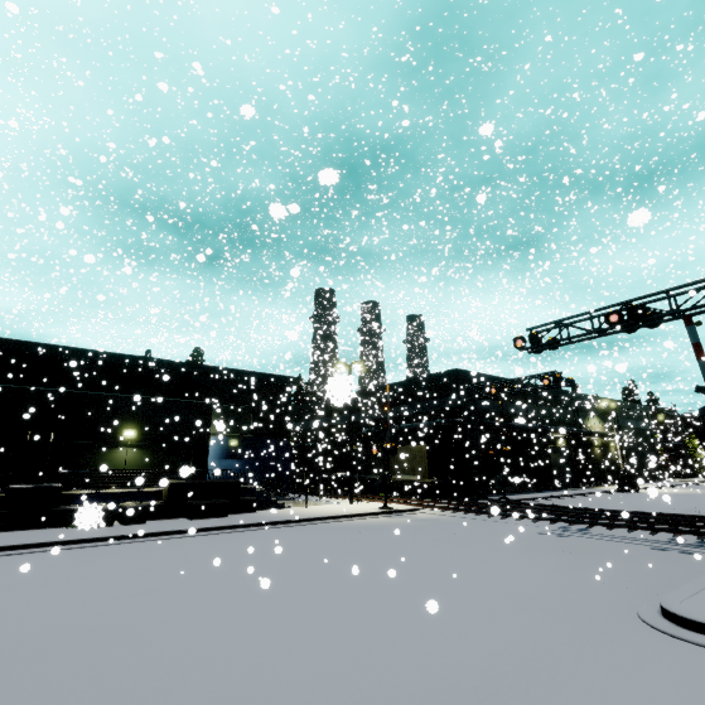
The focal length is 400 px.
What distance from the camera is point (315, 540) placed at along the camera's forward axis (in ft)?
52.5

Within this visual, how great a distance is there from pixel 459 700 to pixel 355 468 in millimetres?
34221

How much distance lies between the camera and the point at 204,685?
5427 millimetres

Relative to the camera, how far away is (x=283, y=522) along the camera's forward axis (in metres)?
19.8

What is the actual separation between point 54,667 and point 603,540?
17.6m

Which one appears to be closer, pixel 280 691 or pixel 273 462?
pixel 280 691

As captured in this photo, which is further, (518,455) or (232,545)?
(518,455)

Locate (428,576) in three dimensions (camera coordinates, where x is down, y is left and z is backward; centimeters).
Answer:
(602, -199, -1082)

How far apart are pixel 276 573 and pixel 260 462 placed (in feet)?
81.8

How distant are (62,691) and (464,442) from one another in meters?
33.0

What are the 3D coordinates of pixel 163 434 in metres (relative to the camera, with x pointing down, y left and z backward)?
(4.90, 11.11, -23.28)

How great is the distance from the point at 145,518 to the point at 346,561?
37.5 ft

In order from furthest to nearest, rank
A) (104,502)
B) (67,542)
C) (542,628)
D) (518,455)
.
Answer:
(518,455), (104,502), (67,542), (542,628)

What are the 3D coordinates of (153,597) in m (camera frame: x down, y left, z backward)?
(5.62, 4.56, -9.07)

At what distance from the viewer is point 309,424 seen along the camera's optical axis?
55433mm

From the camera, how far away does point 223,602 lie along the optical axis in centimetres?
876

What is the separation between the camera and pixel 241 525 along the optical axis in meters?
18.5

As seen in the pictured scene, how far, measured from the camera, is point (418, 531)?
59.5 feet

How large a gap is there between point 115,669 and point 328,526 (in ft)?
47.5

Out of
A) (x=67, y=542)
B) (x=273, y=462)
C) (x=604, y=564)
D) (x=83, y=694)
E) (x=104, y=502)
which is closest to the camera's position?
(x=83, y=694)

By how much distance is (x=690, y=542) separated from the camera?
1503cm

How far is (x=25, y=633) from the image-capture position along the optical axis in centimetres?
705

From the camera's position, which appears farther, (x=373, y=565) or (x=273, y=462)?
(x=273, y=462)
